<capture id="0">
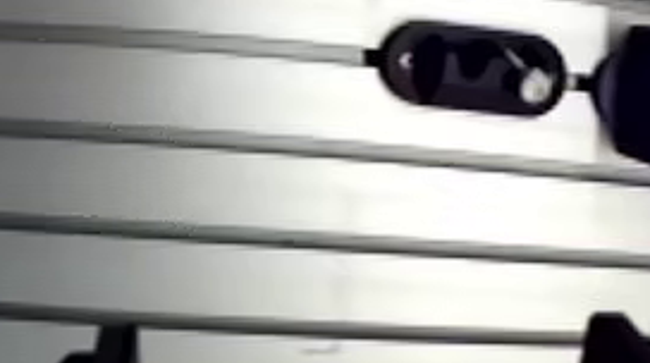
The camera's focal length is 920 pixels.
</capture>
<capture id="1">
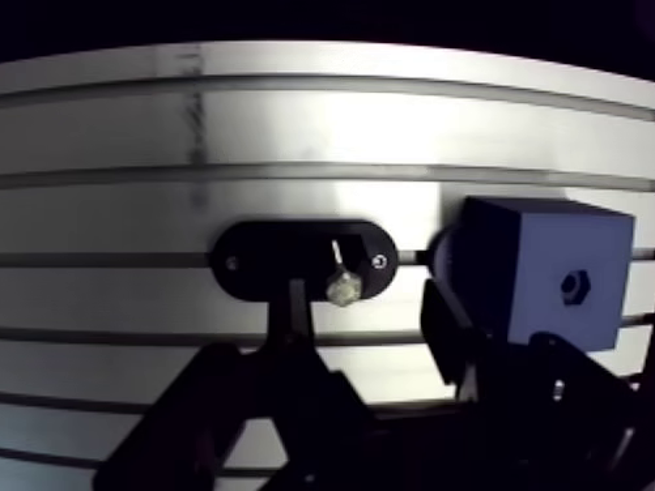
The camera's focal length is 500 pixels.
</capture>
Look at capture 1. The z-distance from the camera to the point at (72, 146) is 10 inches.
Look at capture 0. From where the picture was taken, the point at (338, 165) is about 19 inches away.
